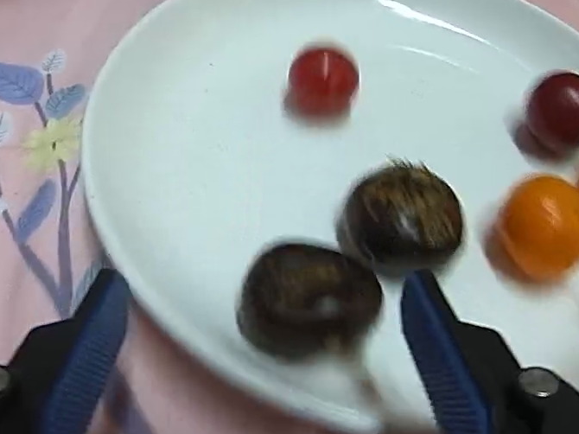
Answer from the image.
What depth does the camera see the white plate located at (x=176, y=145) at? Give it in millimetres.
about 213 mm
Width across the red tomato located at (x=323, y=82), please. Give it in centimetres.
about 3.1 cm
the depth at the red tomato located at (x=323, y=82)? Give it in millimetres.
about 227 mm
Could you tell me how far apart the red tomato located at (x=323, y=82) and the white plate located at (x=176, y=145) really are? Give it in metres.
about 0.068 m
